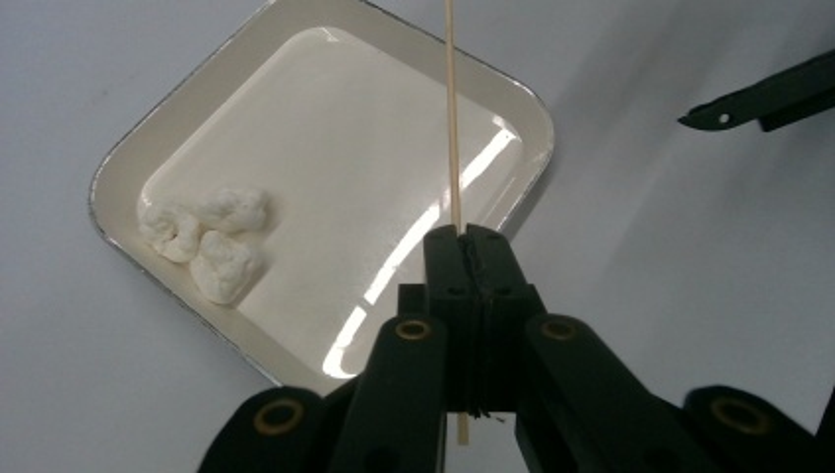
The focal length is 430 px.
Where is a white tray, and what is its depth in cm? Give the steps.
Location: (306, 117)
Endpoints: (194, 310), (426, 35)
Span in the image = sqrt((426 - 194)^2 + (310 - 35)^2) = 360 px
True span: about 15.0 cm
Distance = focal length * true span / span in the image = 430 * 15.0 / 360 = 17.9 cm
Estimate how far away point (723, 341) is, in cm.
16.0
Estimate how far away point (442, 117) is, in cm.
19.6
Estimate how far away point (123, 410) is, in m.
0.159
